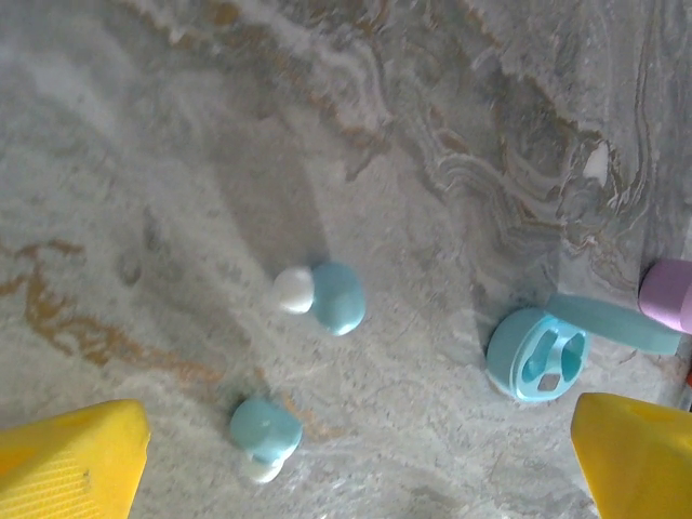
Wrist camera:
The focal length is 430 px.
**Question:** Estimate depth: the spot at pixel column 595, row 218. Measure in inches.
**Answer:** 8.0 in.

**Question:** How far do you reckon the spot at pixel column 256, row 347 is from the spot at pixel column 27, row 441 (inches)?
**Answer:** That's roughly 2.3 in.

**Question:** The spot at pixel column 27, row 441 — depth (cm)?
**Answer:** About 7.2 cm.

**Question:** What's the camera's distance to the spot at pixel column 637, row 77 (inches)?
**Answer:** 7.6 in from the camera.

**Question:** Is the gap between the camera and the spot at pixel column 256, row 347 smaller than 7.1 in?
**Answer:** yes

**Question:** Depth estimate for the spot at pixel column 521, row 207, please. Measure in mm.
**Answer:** Close to 171 mm.

